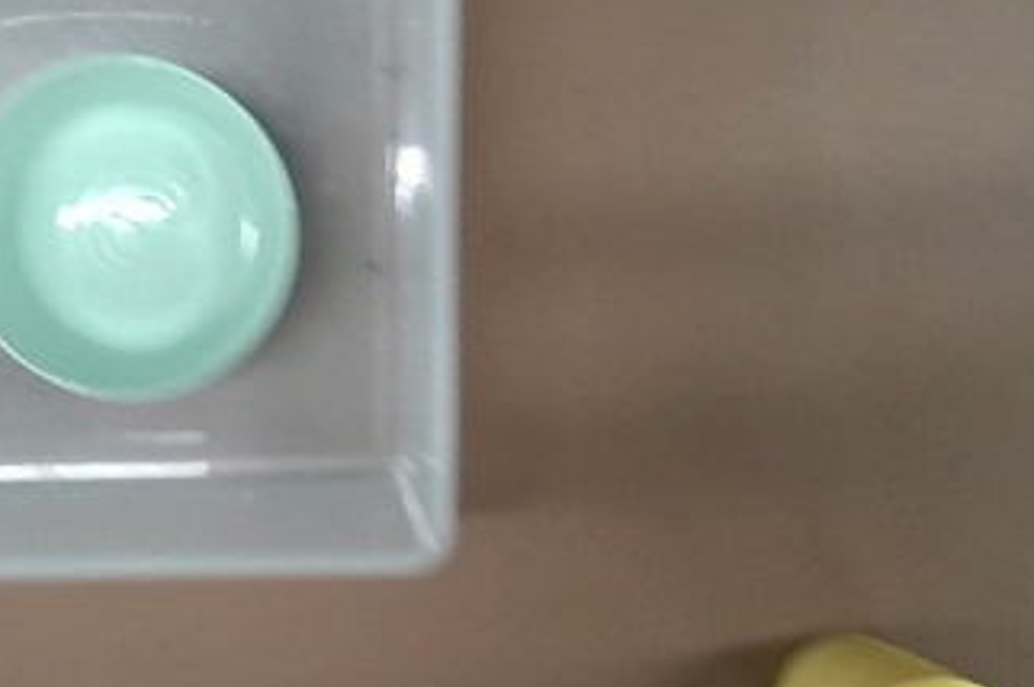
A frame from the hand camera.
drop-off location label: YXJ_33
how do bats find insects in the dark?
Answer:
Most insect-eating bats use echolocation, sending out calls and listening for the echoes.
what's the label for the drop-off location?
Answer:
The drop-off location label is YXJ_33.
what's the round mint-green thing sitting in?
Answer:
a clear plastic tray
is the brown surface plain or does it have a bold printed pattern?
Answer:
plain, no bold pattern
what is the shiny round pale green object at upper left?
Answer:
It's a bowl.
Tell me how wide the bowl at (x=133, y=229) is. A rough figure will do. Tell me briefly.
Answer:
About 13 cm.
